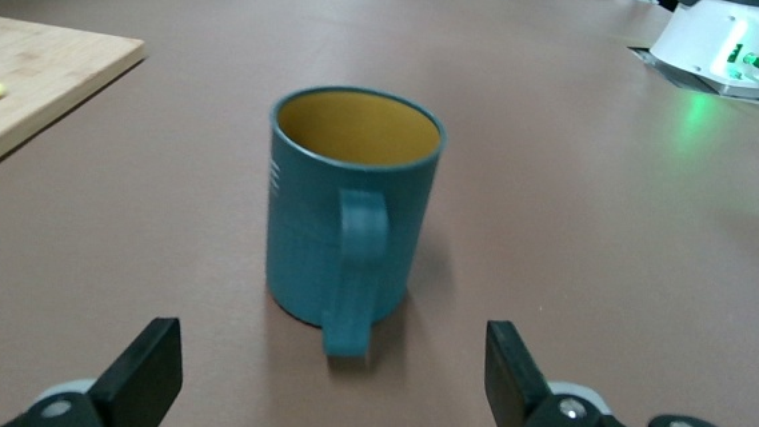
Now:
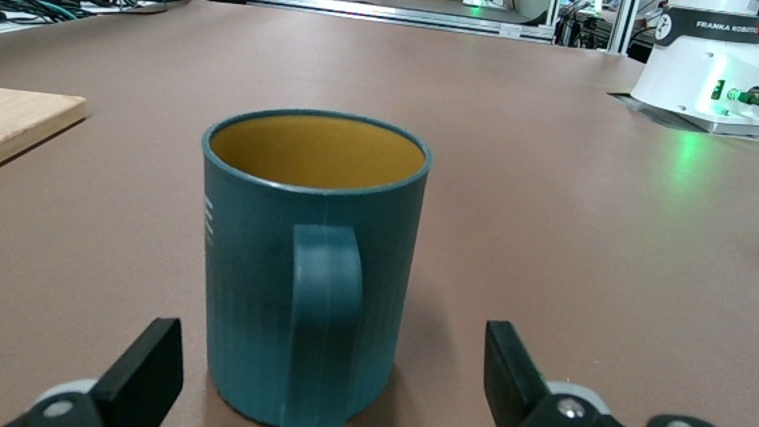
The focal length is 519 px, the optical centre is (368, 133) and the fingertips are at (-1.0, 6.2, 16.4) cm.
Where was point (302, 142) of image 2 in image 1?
[343, 114]
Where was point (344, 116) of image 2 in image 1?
[377, 94]
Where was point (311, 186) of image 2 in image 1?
[353, 160]
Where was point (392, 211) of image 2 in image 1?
[413, 177]
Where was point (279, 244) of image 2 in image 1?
[328, 201]
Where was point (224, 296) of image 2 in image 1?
[284, 233]
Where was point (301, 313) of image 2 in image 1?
[345, 253]
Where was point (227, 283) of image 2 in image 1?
[287, 223]
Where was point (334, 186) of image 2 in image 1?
[369, 161]
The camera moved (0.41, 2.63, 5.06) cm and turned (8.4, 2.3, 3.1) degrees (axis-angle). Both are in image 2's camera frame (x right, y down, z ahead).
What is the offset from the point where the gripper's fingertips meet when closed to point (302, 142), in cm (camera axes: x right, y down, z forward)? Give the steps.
Same point in image 1: (343, 114)
Lens distortion: small
Corrected for the turn = (343, 114) rotated by (-8.4, -2.3, -3.1) degrees = (323, 192)
Shift in y = 192 − 142 = 50 px
Pixels from centre = 192 − 133 = 59 px
Depth = (focal length × move down − pixels from centre × move ahead) ÷ shift = (519 × 2.63 − 59 × 5.06) ÷ 50 = (1364.97 − 298.54) ÷ 50 = 1066.43 ÷ 50 = 21.3 cm
Right of the camera = (x − centre x) × depth ÷ focal length = (302 − 368) × 21.3 ÷ 519 = -2.7 cm
Down from the camera = (y − centre y) × depth ÷ focal length = (142 − 133) × 21.3 ÷ 519 = 0.4 cm
From the fingertips = (right, down, depth) − fingertips = (-2.7, 0.4, 21.3) − (-1.0, 6.2, 16.4) = (-1.7, -5.8, 4.9) cm
Is that point where the fingertips would close? no
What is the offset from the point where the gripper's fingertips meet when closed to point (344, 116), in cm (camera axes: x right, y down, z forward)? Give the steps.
Same point in image 1: (377, 94)
Lens distortion: small
Corrected for the turn = (377, 94) rotated by (-8.4, -2.3, -3.1) degrees = (356, 170)
Shift in y = 170 − 116 = 54 px
Pixels from centre = 170 − 133 = 37 px
Depth = (focal length × move down − pixels from centre × move ahead) ÷ shift = (519 × 2.63 − 37 × 5.06) ÷ 54 = (1364.97 − 187.22) ÷ 54 = 1177.75 ÷ 54 = 21.8 cm
Right of the camera = (x − centre x) × depth ÷ focal length = (344 − 368) × 21.8 ÷ 519 = -1.0 cm
Down from the camera = (y − centre y) × depth ÷ focal length = (116 − 133) × 21.8 ÷ 519 = -0.7 cm
From the fingertips = (right, down, depth) − fingertips = (-1.0, -0.7, 21.8) − (-1.0, 6.2, 16.4) = (0.0, -6.9, 5.4) cm
Is that point where the fingertips would close? no
